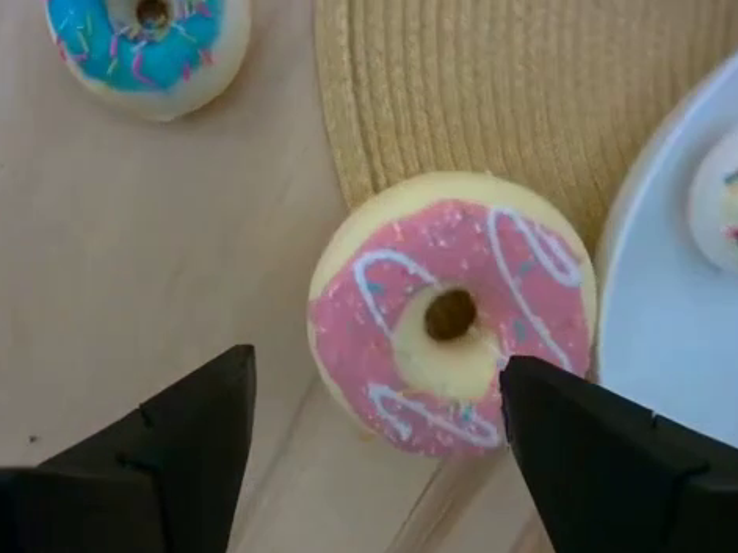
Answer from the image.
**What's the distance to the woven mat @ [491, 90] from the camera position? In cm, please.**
The camera is separated from the woven mat @ [491, 90] by 14.9 cm.

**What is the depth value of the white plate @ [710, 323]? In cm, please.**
The scene depth at the white plate @ [710, 323] is 16.7 cm.

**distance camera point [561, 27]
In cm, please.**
Point [561, 27] has a depth from the camera of 14.8 cm.

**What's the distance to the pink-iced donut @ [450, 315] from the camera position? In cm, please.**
The camera sees the pink-iced donut @ [450, 315] at a depth of 15.5 cm.

